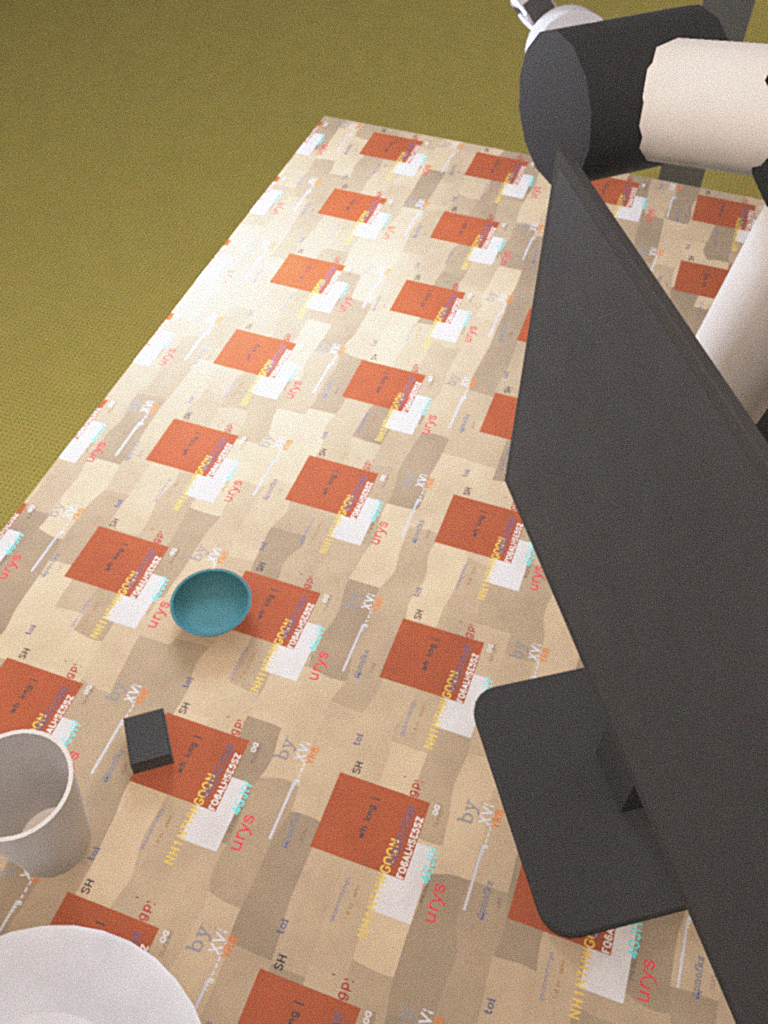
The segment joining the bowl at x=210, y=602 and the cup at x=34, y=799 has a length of 23.8 cm.
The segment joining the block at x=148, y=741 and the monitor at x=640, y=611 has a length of 43.3 cm.
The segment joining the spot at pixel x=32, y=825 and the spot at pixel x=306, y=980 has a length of 25.9 cm.
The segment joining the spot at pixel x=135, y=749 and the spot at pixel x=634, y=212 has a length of 100.3 cm.
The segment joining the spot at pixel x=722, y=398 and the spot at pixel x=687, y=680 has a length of 19.2 cm.
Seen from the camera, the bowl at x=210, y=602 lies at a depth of 92.7 cm.
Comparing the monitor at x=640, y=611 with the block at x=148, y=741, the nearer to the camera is the monitor.
